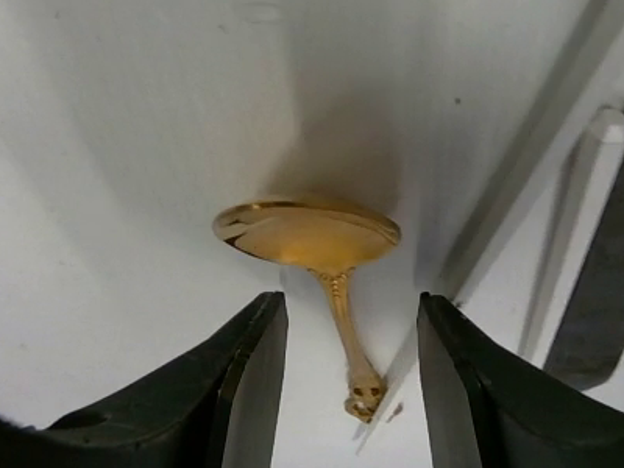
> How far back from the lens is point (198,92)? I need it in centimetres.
About 10.5 cm.
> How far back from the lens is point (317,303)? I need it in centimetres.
That's 16.7 cm.
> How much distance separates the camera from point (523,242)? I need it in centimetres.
Approximately 13.5 cm.
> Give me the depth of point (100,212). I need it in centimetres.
The depth is 13.7 cm.
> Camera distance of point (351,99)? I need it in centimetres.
The camera is 10.4 cm from point (351,99).
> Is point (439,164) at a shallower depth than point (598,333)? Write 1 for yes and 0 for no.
1
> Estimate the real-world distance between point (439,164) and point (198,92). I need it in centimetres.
Estimated: 4.6 cm.
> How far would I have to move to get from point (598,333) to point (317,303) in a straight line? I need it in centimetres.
I get 7.7 cm.
